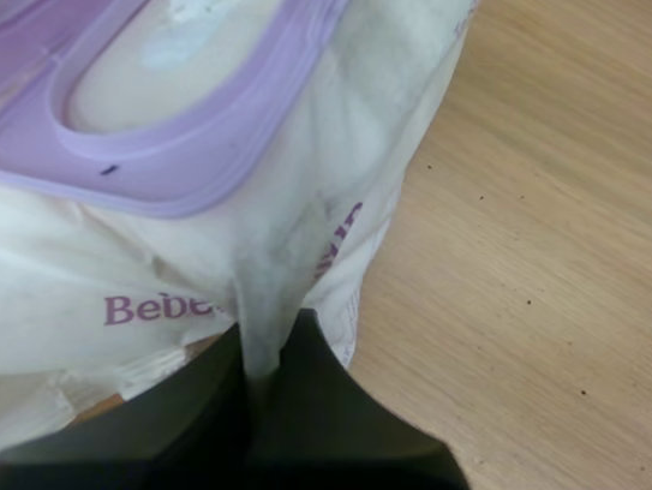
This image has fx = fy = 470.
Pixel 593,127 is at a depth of 200 millimetres.
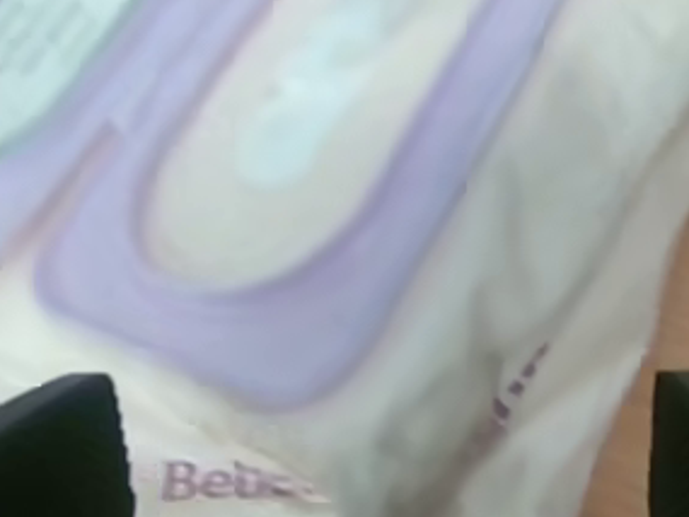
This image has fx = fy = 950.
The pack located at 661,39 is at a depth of 164 millimetres.
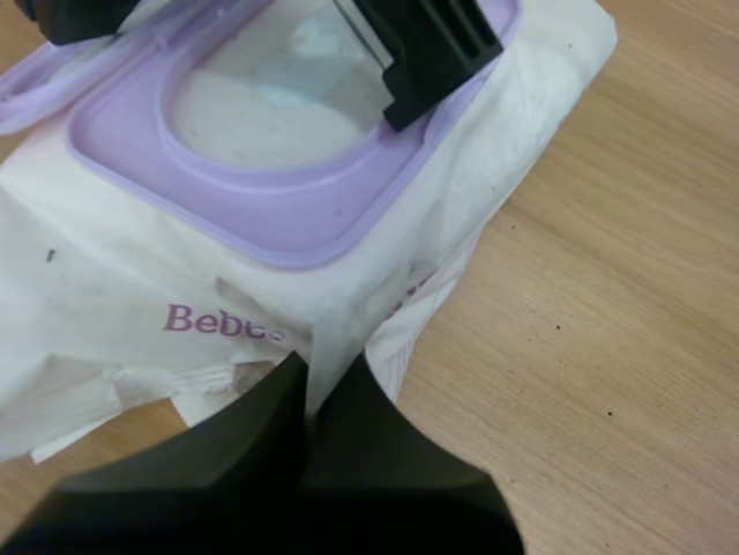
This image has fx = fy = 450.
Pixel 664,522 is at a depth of 142 millimetres.
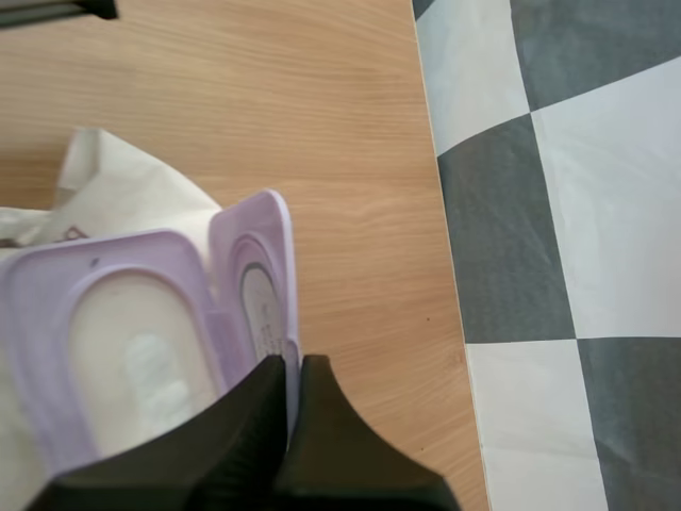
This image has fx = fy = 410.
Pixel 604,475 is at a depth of 256 millimetres.
